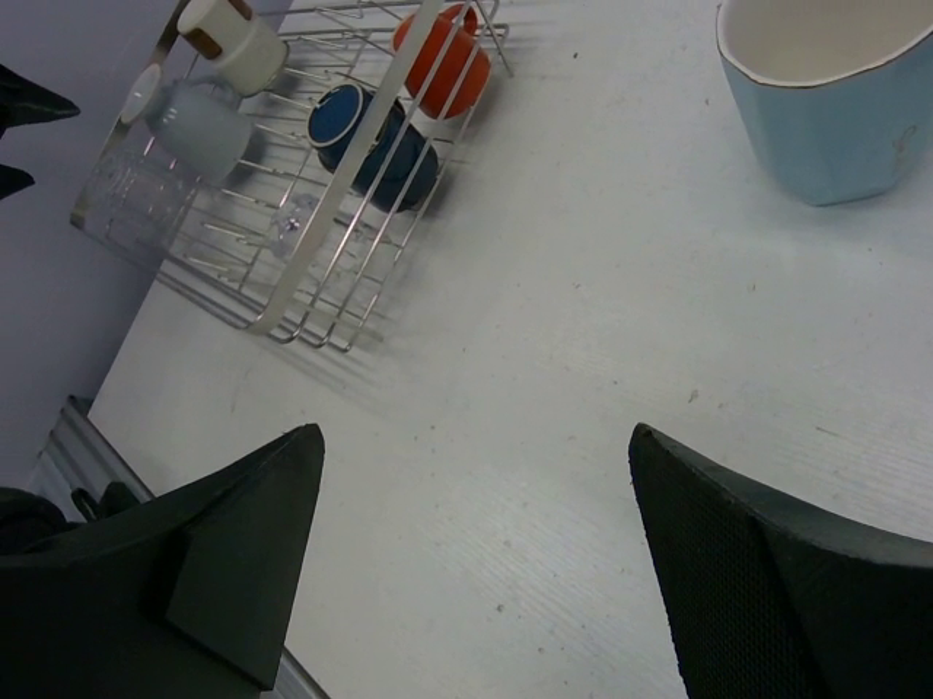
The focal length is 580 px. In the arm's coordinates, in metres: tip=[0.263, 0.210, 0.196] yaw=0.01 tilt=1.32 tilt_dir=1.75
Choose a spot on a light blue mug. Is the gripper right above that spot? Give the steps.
Light blue mug: at (805, 66)
Where the gripper would land: (672, 509)
Offset right in the picture ≈ 0.100 m
Offset up in the picture ≈ 0.156 m
Picture right, in the arm's axes = (cos(yaw), sin(yaw)) = (cos(0.01), sin(0.01)) = (1.000, 0.010)
Picture up, in the arm's axes = (-sin(yaw), cos(yaw)) = (-0.010, 1.000)
Move = offset right × picture right + offset up × picture up = 0.100 × (1.000, 0.010) + 0.156 × (-0.010, 1.000) = (0.098, 0.157) m
Goal = tip + move = (0.263, 0.210) + (0.098, 0.157) = (0.361, 0.367) m
Distance to move = √(0.098² + 0.157²) = 0.185 m
Lined up (within 0.02 m)? 0.185 ≥ 0.02, so no
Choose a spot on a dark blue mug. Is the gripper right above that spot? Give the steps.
Dark blue mug: at (338, 112)
Where the gripper would land: (672, 509)
Offset right in the picture ≈ -0.151 m
Offset up in the picture ≈ 0.249 m
Picture right, in the arm's axes = (cos(yaw), sin(yaw)) = (cos(0.01), sin(0.01)) = (1.000, 0.010)
Picture up, in the arm's axes = (-sin(yaw), cos(yaw)) = (-0.010, 1.000)
Move = offset right × picture right + offset up × picture up = -0.151 × (1.000, 0.010) + 0.249 × (-0.010, 1.000) = (-0.153, 0.247) m
Goal = tip + move = (0.263, 0.210) + (-0.153, 0.247) = (0.110, 0.457) m
Distance to move = √((-0.153)² + 0.247²) = 0.291 m
Lined up (within 0.02 m)? 0.291 ≥ 0.02, so no
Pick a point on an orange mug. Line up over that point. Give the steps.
Orange mug: at (461, 47)
Where the gripper would land: (672, 509)
Offset right in the picture ≈ -0.086 m
Offset up in the picture ≈ 0.312 m
Picture right, in the arm's axes = (cos(yaw), sin(yaw)) = (cos(0.01), sin(0.01)) = (1.000, 0.010)
Picture up, in the arm's axes = (-sin(yaw), cos(yaw)) = (-0.010, 1.000)
Move = offset right × picture right + offset up × picture up = -0.086 × (1.000, 0.010) + 0.312 × (-0.010, 1.000) = (-0.089, 0.311) m
Goal = tip + move = (0.263, 0.210) + (-0.089, 0.311) = (0.174, 0.521) m
Distance to move = √((-0.089)² + 0.311²) = 0.323 m
Lined up before the move (within 0.02 m)? 0.323 ≥ 0.02, so no
